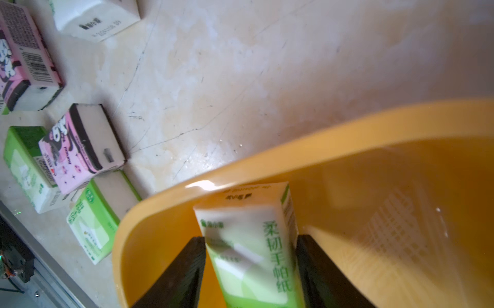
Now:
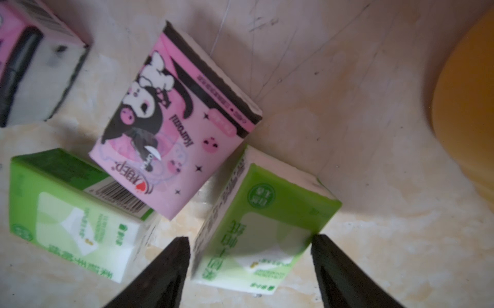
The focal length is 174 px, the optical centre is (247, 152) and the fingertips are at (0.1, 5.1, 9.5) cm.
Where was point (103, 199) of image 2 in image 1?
[39, 166]
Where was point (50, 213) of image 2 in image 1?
[16, 160]
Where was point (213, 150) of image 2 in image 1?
[79, 172]
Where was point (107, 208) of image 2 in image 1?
[38, 172]
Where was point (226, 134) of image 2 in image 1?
[83, 167]
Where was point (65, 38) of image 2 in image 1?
[45, 84]
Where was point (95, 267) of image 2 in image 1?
[29, 198]
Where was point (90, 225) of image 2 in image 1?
[30, 176]
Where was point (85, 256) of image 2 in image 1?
[26, 190]
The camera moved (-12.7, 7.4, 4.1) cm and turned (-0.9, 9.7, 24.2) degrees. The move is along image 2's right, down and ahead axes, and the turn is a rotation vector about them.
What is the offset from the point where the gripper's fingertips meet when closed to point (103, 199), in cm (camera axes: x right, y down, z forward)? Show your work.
In image 1: (39, 166)
Lens distortion: small
With the camera's turn undone = (39, 166) rotated by (0.9, -9.7, -24.2) degrees = (-16, 279)
Shift in x = -16 - 103 = -119 px
Pixels from centre = -16 - 247 = -263 px
Depth = (focal length * move right - pixels from centre * move ahead) / shift = (174 * (-12.7) - (-263) * 4.1) / (-119) = (-2209.8 - (-1078.3)) / (-119) = -1131.5 / (-119) = 9.5 cm
Right of the camera ~ -7.9 cm
Down from the camera ~ 2.4 cm
Offset = (right, down, depth) - fingertips = (-7.9, 2.4, 9.5) - (0.1, 5.1, 9.5) = (-8.0, -2.7, 0.0) cm
If I closed now, would that point be between the fingertips? no
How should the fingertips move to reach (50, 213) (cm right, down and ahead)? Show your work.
In image 1: (16, 160)
Lens distortion: small
With the camera's turn undone = (16, 160) rotated by (0.9, -9.7, -24.2) degrees = (-54, 288)
Shift in x = -54 - 50 = -104 px
Pixels from centre = -54 - 247 = -301 px
Depth = (focal length * move right - pixels from centre * move ahead) / shift = (174 * (-12.7) - (-301) * 4.1) / (-104) = (-2209.8 - (-1234.1)) / (-104) = -975.7 / (-104) = 9.4 cm
Right of the camera ~ -10.7 cm
Down from the camera ~ 3.1 cm
Offset = (right, down, depth) - fingertips = (-10.7, 3.1, 9.4) - (0.1, 5.1, 9.5) = (-10.8, -2.0, -0.1) cm
If I closed now, would that point be between the fingertips? no
